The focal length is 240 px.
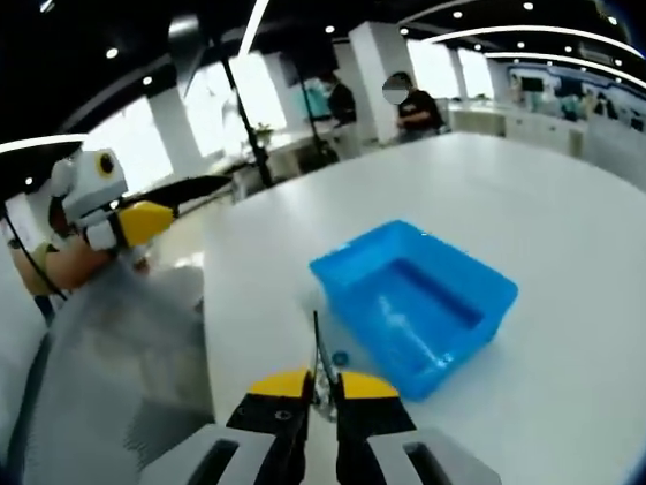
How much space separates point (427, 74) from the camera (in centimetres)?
375.4

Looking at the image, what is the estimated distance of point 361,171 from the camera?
680mm

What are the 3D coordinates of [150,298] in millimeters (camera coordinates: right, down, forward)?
(-219, 70, 248)

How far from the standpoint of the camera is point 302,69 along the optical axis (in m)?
1.456

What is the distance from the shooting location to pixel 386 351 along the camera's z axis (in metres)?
0.155

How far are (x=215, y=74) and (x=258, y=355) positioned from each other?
14.580 feet

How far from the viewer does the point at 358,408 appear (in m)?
0.068

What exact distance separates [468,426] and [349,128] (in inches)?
91.13

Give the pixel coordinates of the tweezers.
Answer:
[318,343]

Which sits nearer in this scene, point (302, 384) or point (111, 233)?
point (302, 384)

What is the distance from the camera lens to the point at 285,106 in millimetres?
3721

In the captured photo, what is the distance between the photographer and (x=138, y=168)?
10.514ft

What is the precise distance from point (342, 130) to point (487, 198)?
76.13 inches

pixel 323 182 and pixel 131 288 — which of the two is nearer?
pixel 131 288

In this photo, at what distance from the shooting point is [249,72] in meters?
3.258

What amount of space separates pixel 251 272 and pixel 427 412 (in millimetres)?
308

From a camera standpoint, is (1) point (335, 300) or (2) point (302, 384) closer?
(2) point (302, 384)

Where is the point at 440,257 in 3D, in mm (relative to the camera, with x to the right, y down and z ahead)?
(119, 14, 228)
